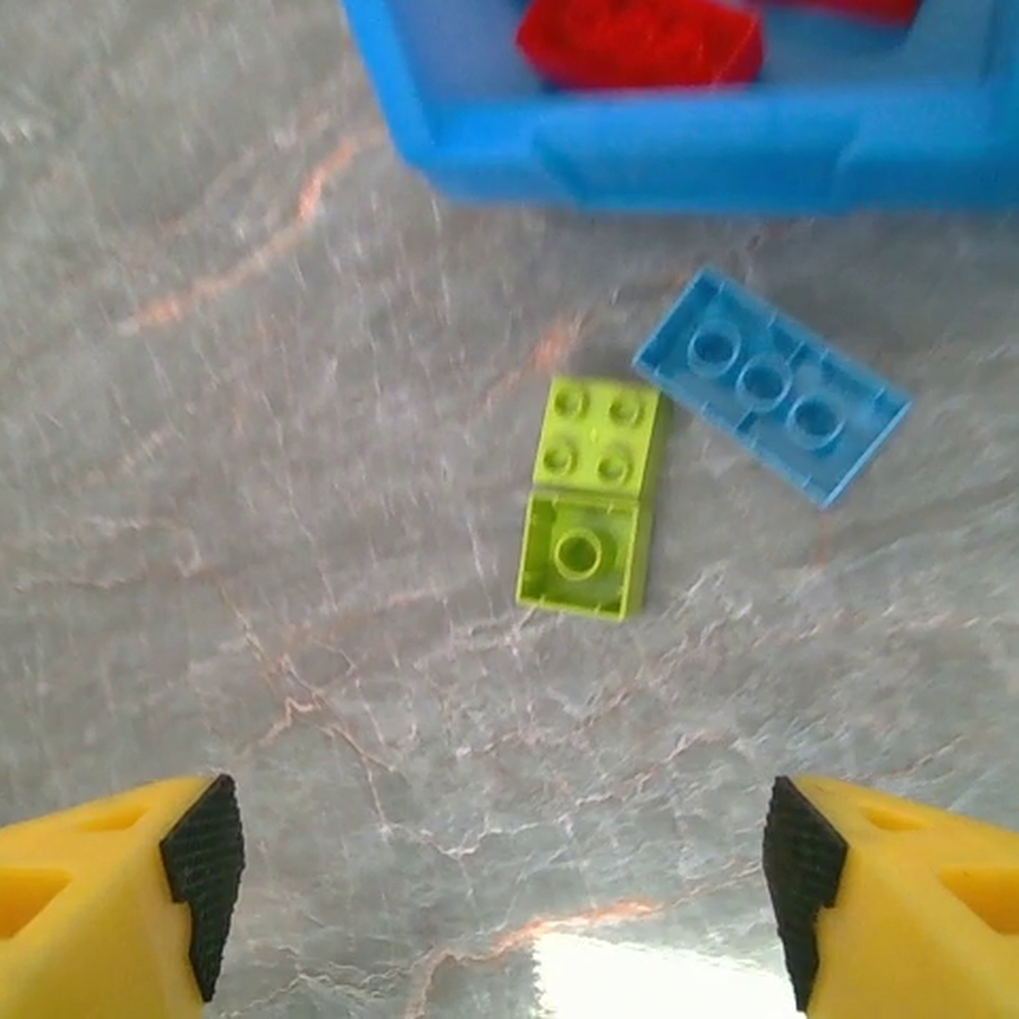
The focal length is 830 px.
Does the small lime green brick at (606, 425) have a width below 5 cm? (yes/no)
yes
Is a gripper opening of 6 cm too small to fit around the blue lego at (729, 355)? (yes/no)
no
